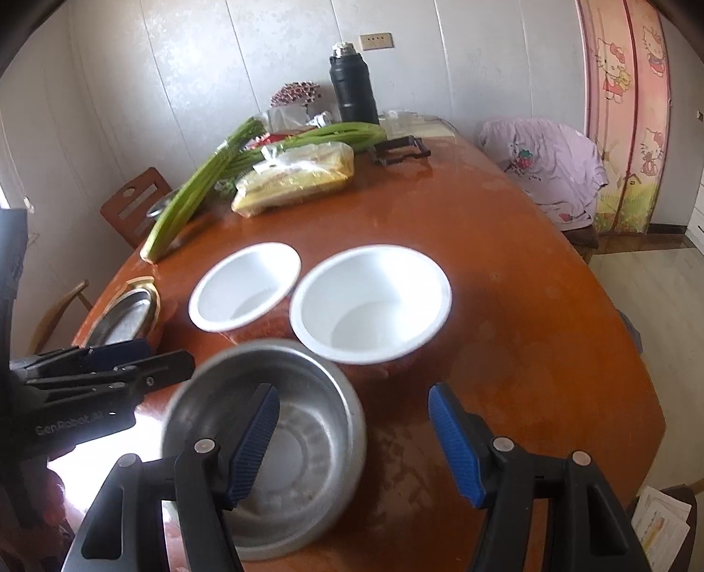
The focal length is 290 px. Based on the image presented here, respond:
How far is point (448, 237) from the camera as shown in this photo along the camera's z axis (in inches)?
12.33

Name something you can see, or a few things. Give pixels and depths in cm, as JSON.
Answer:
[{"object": "cloth-draped chair", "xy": [546, 170], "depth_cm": 94.5}, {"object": "steel bowl", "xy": [308, 459], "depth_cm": 16.1}, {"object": "steel plate", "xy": [126, 314], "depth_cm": 30.6}]

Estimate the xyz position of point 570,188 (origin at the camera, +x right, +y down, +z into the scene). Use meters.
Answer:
(0.899, -0.434, 0.882)

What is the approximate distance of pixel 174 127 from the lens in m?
0.996

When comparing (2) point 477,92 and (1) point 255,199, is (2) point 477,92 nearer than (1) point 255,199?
No

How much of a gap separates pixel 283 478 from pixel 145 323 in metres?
0.221

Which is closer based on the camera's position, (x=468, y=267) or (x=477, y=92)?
(x=468, y=267)

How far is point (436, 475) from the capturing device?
5.49 inches

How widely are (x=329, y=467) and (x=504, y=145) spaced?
4.079ft

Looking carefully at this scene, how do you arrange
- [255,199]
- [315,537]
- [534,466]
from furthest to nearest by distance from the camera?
1. [255,199]
2. [315,537]
3. [534,466]

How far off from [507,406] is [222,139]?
1365mm

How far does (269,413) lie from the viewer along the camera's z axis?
100mm

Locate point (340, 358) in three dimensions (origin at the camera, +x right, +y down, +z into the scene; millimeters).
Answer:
(-7, 41, 157)

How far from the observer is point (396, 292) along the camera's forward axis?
235 millimetres

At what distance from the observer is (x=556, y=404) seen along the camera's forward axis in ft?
0.489

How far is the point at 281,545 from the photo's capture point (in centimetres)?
9.1

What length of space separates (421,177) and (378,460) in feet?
1.440

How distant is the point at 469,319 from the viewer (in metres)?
0.222
